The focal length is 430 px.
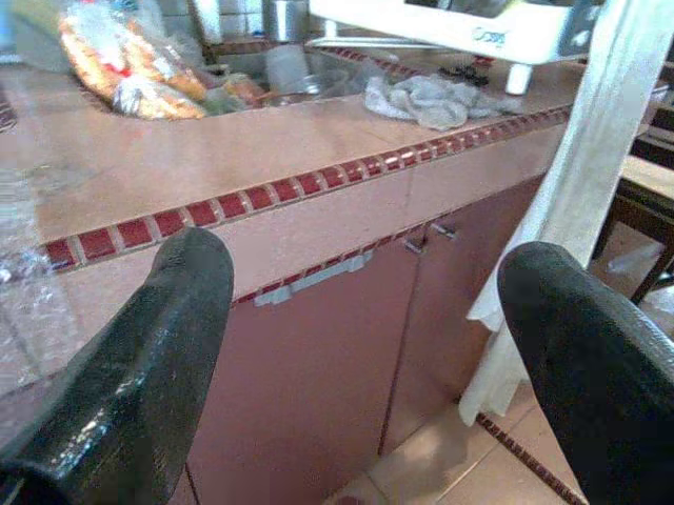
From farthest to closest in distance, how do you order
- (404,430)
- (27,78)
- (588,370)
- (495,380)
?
(404,430), (495,380), (27,78), (588,370)

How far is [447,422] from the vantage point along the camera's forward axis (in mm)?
946

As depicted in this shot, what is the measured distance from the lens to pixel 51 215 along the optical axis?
25.4cm

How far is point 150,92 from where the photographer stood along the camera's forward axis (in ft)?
1.37

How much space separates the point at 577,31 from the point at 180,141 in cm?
42.9

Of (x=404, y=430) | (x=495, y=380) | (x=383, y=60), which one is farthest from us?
(x=404, y=430)

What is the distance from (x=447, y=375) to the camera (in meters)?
0.85

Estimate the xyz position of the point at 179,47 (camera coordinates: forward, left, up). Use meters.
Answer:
(0.545, 0.203, 0.262)

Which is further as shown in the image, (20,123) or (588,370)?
(20,123)

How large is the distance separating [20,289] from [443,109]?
36.6 cm

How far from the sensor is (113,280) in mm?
242

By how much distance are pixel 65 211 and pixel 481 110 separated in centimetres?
37.6

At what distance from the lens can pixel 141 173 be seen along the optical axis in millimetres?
302

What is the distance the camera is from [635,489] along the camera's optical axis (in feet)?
0.20

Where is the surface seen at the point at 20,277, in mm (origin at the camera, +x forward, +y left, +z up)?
(216, 161, -13)

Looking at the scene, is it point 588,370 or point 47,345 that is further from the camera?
point 47,345

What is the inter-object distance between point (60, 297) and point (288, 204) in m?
0.14

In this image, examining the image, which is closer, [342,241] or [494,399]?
[342,241]

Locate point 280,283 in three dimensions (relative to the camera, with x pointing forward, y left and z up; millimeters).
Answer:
(329, 44, -24)

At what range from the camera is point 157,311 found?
69 millimetres

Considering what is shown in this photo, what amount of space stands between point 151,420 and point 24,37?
23.96 inches

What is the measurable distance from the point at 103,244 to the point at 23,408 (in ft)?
0.38

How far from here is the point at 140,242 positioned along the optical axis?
0.797 ft
